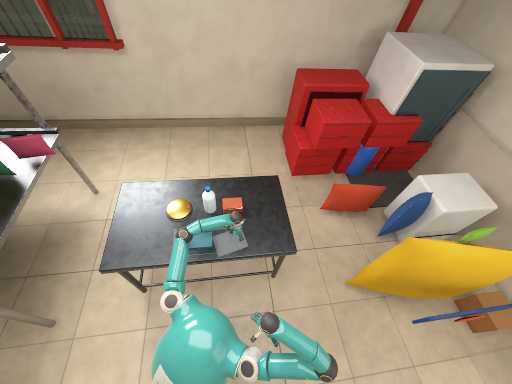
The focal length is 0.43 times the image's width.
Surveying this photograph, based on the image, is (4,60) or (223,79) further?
(223,79)

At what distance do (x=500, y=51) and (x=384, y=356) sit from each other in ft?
10.492

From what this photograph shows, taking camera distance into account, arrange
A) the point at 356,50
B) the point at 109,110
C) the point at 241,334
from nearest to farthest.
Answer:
the point at 241,334, the point at 356,50, the point at 109,110

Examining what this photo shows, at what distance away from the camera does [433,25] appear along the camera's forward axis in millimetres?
2872

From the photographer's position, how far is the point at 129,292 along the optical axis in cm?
209.8

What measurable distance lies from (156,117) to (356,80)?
2.712 m

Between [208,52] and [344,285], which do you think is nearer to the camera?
[344,285]

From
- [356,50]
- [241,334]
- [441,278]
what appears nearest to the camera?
[441,278]

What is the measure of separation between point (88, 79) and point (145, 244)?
98.97 inches

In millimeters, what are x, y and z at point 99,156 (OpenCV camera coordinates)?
(-2051, -465, 3034)

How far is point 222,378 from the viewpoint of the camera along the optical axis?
3.286ft

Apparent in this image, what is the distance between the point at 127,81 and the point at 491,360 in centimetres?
474.1

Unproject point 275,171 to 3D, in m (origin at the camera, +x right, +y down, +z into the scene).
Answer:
(0.264, -0.278, 3.134)

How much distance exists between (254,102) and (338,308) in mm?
2813

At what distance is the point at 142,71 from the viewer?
285.0 cm

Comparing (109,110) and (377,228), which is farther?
(109,110)

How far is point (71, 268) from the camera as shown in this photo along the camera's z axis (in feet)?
7.149

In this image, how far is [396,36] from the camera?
2.491m

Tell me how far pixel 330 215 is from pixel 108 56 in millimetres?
3188

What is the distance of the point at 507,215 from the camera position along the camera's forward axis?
2.322 metres

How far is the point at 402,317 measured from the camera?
2.163 m

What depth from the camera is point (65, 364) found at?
1.764 m

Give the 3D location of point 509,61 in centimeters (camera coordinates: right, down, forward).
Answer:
(252.6, -130.0, 230.7)
